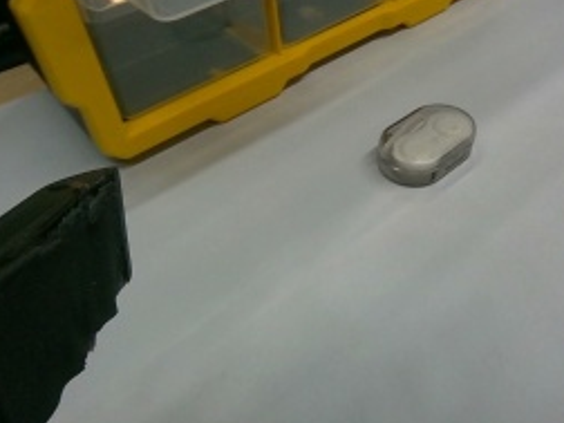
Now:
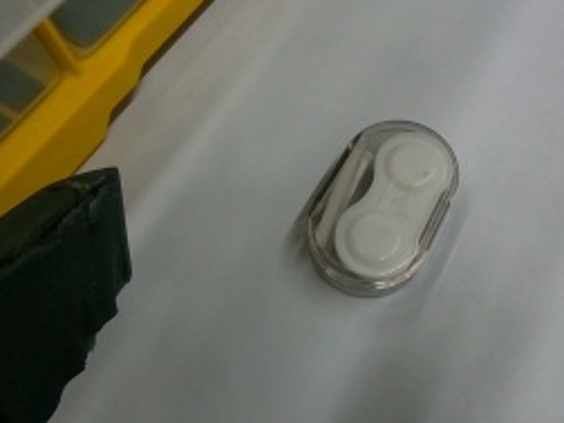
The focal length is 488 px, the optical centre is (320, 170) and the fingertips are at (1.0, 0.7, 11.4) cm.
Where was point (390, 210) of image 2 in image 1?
[429, 140]
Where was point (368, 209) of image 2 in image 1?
[416, 137]
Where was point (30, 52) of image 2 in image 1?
[260, 36]
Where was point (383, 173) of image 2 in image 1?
[430, 125]
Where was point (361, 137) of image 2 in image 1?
[422, 109]
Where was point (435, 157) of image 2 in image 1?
[463, 123]
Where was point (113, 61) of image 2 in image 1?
[297, 52]
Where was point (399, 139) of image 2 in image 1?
[444, 113]
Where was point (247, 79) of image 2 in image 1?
[367, 84]
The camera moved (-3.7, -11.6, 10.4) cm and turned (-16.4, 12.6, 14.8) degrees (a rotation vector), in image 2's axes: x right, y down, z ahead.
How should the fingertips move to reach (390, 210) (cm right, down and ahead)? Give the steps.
In image 1: (429, 140)
Lens distortion: small
With the camera's turn undone = (429, 140) rotated by (16.4, -12.6, -14.8) degrees = (294, -18)
Shift in y = -18 − 210 = -228 px
Pixels from centre = -18 − 170 = -188 px
Depth = (focal length × move down − pixels from centre × move ahead) ÷ shift = (488 × (-11.6) − (-188) × 10.4) ÷ (-228) = (-5660.8 − (-1955.2)) ÷ (-228) = -3705.6 ÷ (-228) = 16.3 cm
Right of the camera = (x − centre x) × depth ÷ focal length = (390 − 320) × 16.3 ÷ 488 = 2.3 cm
Down from the camera = (y − centre y) × depth ÷ focal length = (210 − 170) × 16.3 ÷ 488 = 1.3 cm
From the fingertips = (right, down, depth) − fingertips = (2.3, 1.3, 16.3) − (1.0, 0.7, 11.4) = (1.3, 0.6, 4.9) cm
Between the fingers? no
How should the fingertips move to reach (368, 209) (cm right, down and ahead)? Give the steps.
In image 1: (416, 137)
Lens distortion: small
With the camera's turn undone = (416, 137) rotated by (16.4, -12.6, -14.8) degrees = (280, -18)
Shift in y = -18 − 209 = -227 px
Pixels from centre = -18 − 170 = -188 px
Depth = (focal length × move down − pixels from centre × move ahead) ÷ shift = (488 × (-11.6) − (-188) × 10.4) ÷ (-227) = (-5660.8 − (-1955.2)) ÷ (-227) = -3705.6 ÷ (-227) = 16.3 cm
Right of the camera = (x − centre x) × depth ÷ focal length = (368 − 320) × 16.3 ÷ 488 = 1.6 cm
Down from the camera = (y − centre y) × depth ÷ focal length = (209 − 170) × 16.3 ÷ 488 = 1.3 cm
From the fingertips = (right, down, depth) − fingertips = (1.6, 1.3, 16.3) − (1.0, 0.7, 11.4) = (0.6, 0.6, 4.9) cm
Between the fingers? no
